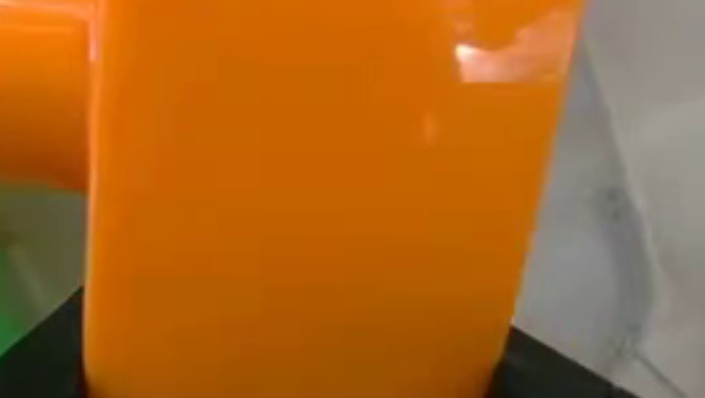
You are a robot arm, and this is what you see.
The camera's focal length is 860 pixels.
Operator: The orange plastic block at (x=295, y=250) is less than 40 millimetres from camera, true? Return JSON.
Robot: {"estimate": false}
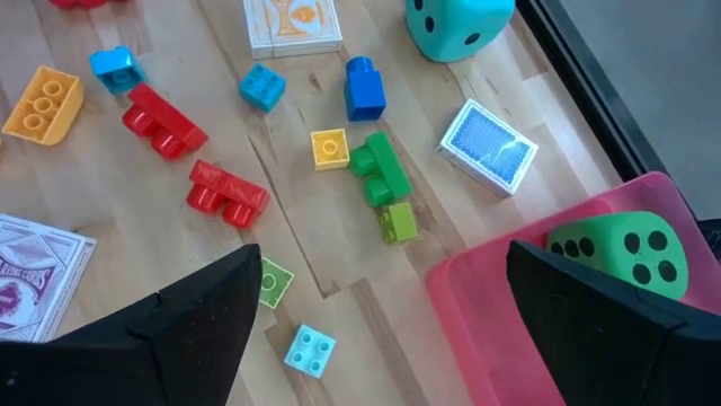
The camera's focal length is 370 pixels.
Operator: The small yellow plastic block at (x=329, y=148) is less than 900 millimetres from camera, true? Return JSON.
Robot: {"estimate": true}
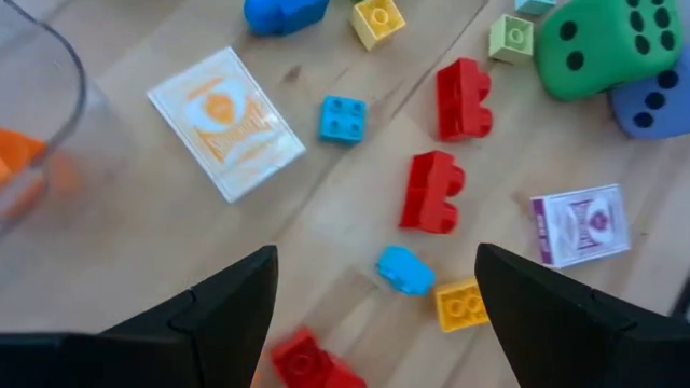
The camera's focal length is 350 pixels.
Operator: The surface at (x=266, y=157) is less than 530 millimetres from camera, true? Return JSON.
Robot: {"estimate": true}
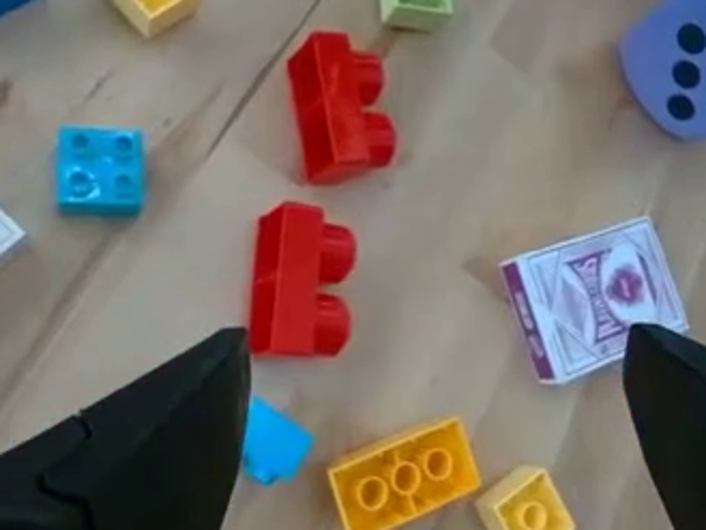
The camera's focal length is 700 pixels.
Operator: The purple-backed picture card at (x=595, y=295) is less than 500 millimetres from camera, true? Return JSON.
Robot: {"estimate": true}
